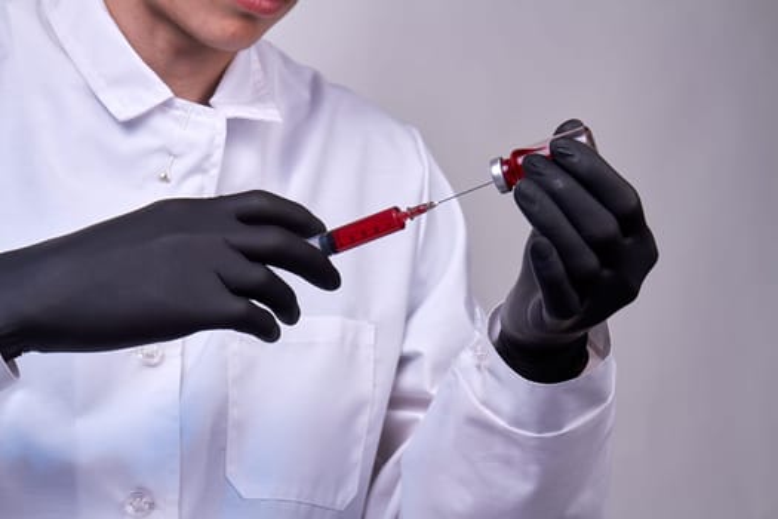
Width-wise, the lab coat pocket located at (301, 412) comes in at 9.8 centimetres.
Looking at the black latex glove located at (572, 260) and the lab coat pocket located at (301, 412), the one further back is the lab coat pocket.
